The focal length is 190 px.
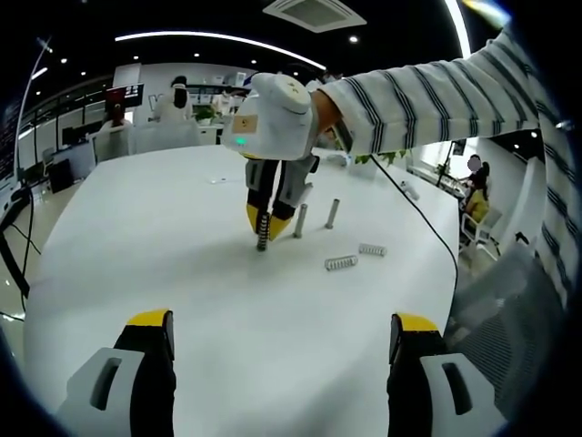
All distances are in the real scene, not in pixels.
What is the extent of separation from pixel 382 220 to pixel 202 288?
1.408 feet

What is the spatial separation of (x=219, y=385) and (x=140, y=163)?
0.810 m

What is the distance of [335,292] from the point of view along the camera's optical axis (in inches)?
8.99

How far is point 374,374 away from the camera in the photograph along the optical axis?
0.134 m

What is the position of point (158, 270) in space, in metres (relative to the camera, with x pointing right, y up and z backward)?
(-0.164, -0.056, -0.203)

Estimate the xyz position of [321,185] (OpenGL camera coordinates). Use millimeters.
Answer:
(111, 134, -598)

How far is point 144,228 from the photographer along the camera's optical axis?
26.5 centimetres

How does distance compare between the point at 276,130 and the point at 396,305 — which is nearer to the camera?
the point at 276,130

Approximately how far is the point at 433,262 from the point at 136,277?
0.521 metres

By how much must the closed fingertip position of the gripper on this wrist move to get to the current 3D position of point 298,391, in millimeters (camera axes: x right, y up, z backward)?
(7, -81, -5)

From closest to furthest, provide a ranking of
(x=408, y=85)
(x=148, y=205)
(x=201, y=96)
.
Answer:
(x=408, y=85) < (x=148, y=205) < (x=201, y=96)

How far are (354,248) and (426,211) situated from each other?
53.2cm

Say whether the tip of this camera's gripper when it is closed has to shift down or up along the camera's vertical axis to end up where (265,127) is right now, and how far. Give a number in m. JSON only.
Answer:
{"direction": "up", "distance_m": 0.133}

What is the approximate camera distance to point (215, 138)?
103.18 inches

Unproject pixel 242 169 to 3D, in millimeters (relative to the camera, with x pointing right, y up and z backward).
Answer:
(-148, 192, -613)

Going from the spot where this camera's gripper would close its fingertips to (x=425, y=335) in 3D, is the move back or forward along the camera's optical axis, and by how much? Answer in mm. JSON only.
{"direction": "back", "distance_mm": 50}

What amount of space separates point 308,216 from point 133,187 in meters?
0.473

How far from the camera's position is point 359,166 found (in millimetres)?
819

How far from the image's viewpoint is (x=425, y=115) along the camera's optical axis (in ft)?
0.534

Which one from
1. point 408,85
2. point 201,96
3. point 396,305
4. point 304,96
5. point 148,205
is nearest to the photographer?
point 304,96

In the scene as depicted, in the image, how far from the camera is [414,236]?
1.330ft

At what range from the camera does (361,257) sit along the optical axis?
0.994ft

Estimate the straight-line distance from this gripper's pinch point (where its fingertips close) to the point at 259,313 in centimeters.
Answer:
8.5

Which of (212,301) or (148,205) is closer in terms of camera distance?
(212,301)

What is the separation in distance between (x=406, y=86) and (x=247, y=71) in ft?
20.964

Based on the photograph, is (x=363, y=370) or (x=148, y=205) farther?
(x=148, y=205)

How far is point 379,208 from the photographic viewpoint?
51.8cm
